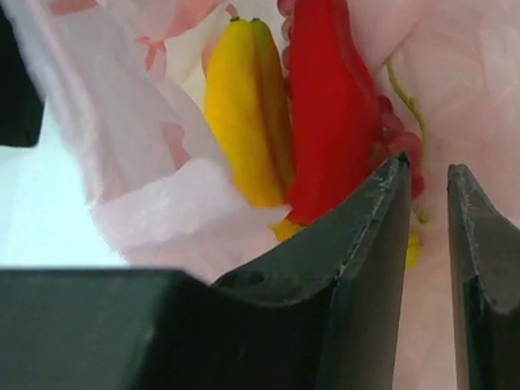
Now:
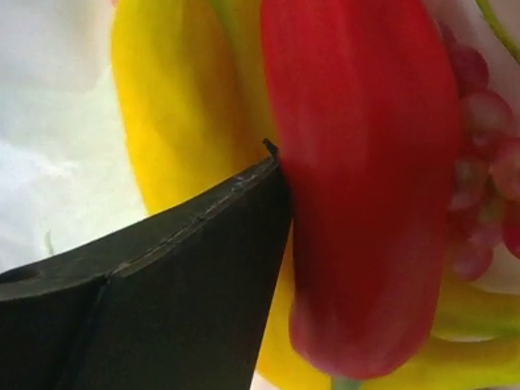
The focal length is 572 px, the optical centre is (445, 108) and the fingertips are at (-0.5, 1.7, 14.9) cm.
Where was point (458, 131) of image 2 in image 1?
[376, 128]
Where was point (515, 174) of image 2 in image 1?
[400, 148]
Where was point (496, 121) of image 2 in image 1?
[394, 126]
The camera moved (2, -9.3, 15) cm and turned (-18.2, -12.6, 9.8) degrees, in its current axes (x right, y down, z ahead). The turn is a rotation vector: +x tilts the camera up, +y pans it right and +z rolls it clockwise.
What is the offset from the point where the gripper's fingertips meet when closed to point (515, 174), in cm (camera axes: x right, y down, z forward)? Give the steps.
In image 1: (400, 148)
Lens distortion: small
Corrected for the turn = (400, 148) rotated by (18.2, 12.6, -9.8) degrees = (519, -41)
Parallax in y = -41 - 174 = -215 px
Pixels from centre = -41 - 108 = -149 px
Depth = (focal length · move down - pixels from centre · move ahead) / parallax = (572 · (-9.3) - (-149) · 15) / (-215) = (-5319.6 - (-2235)) / (-215) = -3084.6 / (-215) = 14.3 cm
Right of the camera = (x - centre x) · depth / focal length = (515 - 445) · 14.3 / 572 = 1.8 cm
Down from the camera = (y - centre y) · depth / focal length = (174 - 108) · 14.3 / 572 = 1.7 cm
Offset = (right, down, depth) - fingertips = (1.8, 1.7, 14.3) - (-0.5, 1.7, 14.9) = (2.3, 0.0, -0.6) cm
If I closed now, would that point be between the fingertips? maybe
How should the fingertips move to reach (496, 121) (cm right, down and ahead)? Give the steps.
In image 1: (394, 126)
Lens distortion: small
Corrected for the turn = (394, 126) rotated by (18.2, 12.6, -9.8) degrees = (509, -63)
Parallax in y = -63 - 121 = -184 px
Pixels from centre = -63 - 108 = -171 px
Depth = (focal length · move down - pixels from centre · move ahead) / parallax = (572 · (-9.3) - (-171) · 15) / (-184) = (-5319.6 - (-2565)) / (-184) = -2754.6 / (-184) = 15.0 cm
Right of the camera = (x - centre x) · depth / focal length = (496 - 445) · 15.0 / 572 = 1.3 cm
Down from the camera = (y - centre y) · depth / focal length = (121 - 108) · 15.0 / 572 = 0.3 cm
Offset = (right, down, depth) - fingertips = (1.3, 0.3, 15.0) - (-0.5, 1.7, 14.9) = (1.8, -1.4, 0.1) cm
If I closed now, would that point be between the fingertips? maybe
